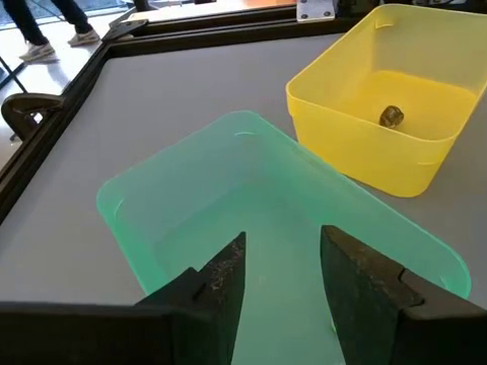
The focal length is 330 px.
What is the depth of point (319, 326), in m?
0.199
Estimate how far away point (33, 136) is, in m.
0.359
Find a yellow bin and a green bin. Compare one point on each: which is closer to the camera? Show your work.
Yellow bin: at (406, 71), depth ≈ 34.9 cm
Green bin: at (172, 193), depth ≈ 25.1 cm
Comparison: 25.1 < 34.9
Closer to the camera: green bin
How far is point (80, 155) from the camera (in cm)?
35.1
